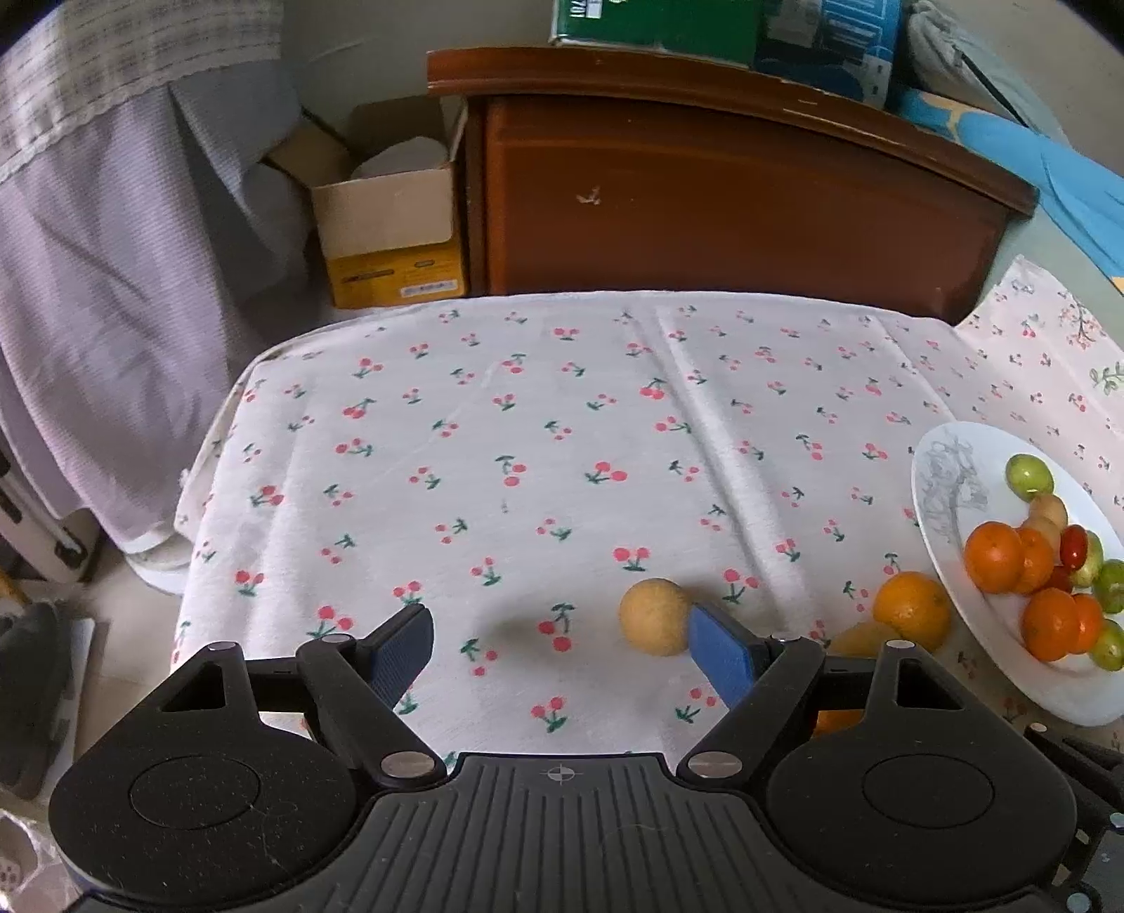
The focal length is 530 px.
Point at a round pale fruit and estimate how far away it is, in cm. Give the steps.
Position in the image: (655, 616)
Opposite edges: (649, 655), (658, 579)
Span in the image = sqrt((658 - 649)**2 + (655 - 579)**2) = 77 px
Real span ~ 2.6 cm
Depth = focal length * real span / span in the image = 530 * 2.6 / 77 = 17.9 cm
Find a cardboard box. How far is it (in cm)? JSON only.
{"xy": [386, 211], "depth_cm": 38.6}
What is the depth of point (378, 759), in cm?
6.1
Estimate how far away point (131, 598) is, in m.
0.51
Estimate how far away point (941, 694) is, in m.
0.07
